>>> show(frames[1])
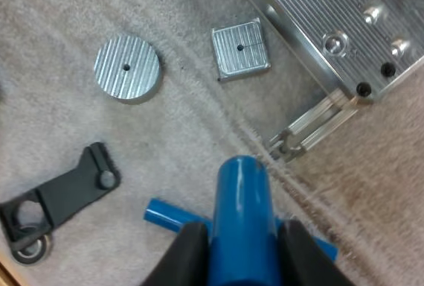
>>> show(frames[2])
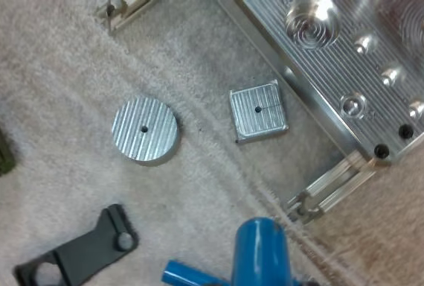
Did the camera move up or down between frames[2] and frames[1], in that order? down
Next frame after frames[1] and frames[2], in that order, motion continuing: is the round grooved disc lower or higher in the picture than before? lower
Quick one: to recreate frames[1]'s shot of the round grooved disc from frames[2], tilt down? yes
